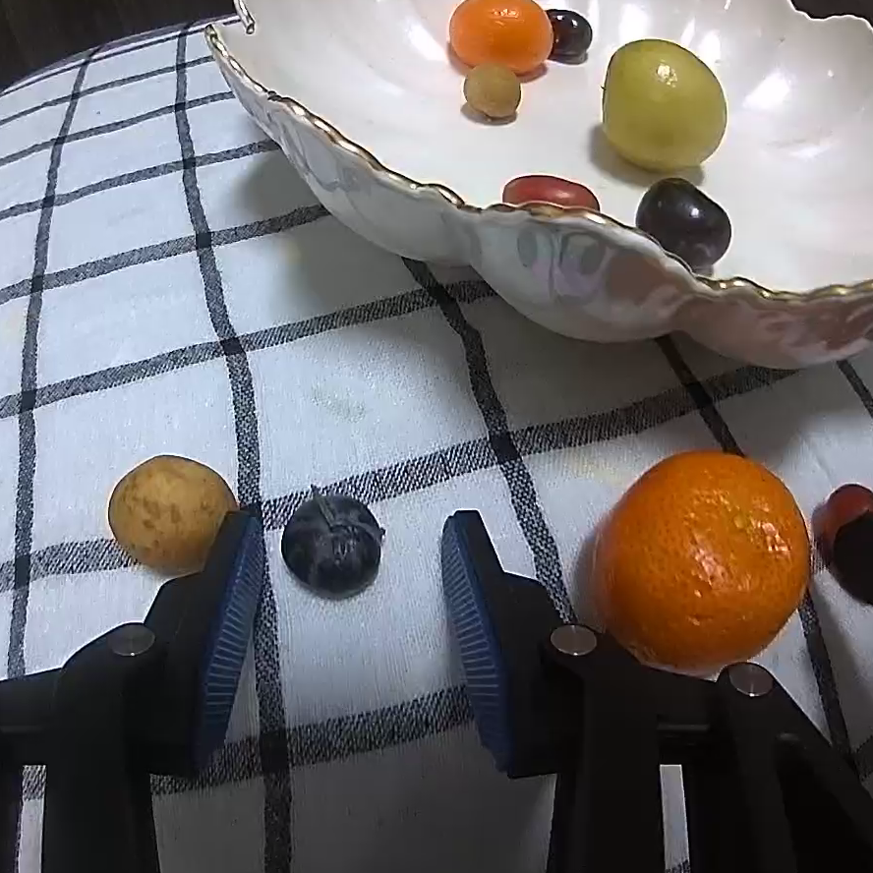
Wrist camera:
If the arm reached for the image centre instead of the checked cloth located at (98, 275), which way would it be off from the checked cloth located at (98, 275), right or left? right
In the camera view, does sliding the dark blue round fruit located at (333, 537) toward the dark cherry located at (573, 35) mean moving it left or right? right
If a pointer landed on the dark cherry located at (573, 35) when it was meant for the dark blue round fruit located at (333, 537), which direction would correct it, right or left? left
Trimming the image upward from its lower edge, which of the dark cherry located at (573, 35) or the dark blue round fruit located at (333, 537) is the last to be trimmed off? the dark cherry
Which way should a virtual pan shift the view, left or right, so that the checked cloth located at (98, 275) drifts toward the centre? left
